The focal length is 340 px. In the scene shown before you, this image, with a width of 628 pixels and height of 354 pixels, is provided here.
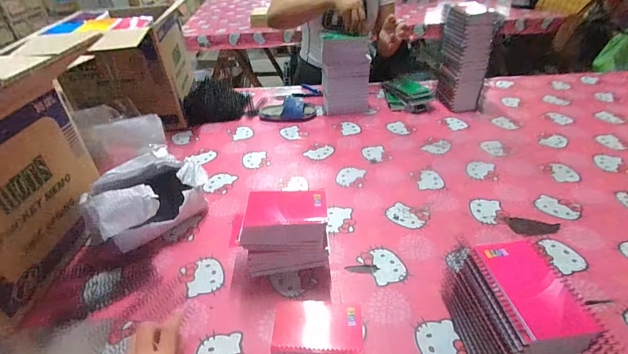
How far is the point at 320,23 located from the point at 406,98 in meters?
0.432

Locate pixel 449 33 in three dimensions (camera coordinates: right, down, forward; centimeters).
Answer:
(42.1, -44.4, 105.9)

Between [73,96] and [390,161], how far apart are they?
89.5 centimetres

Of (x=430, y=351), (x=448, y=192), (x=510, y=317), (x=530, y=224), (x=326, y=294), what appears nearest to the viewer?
(x=510, y=317)

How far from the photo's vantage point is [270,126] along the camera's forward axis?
1058mm

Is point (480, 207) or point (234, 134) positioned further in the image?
point (234, 134)

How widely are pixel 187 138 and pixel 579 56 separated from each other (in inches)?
88.85

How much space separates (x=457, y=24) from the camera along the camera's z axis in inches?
39.78

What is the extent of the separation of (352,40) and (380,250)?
2.178ft

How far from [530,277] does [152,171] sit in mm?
665

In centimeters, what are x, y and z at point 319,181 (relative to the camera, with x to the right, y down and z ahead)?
(1.2, 1.0, 82.8)

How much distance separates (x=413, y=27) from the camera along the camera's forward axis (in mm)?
2216

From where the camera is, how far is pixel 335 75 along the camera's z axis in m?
1.063

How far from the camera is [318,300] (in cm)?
55.5

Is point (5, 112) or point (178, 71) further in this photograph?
point (178, 71)

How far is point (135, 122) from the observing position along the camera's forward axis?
0.819 metres

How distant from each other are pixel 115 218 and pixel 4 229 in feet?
0.473

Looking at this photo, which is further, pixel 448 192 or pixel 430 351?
pixel 448 192

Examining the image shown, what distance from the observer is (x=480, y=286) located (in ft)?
1.461

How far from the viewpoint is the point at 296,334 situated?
1.655 ft

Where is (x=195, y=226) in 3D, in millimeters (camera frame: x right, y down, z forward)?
(-247, 102, 712)

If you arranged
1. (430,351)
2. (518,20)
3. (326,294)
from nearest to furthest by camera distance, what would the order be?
(430,351), (326,294), (518,20)

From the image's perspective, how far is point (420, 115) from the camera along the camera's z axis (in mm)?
1090
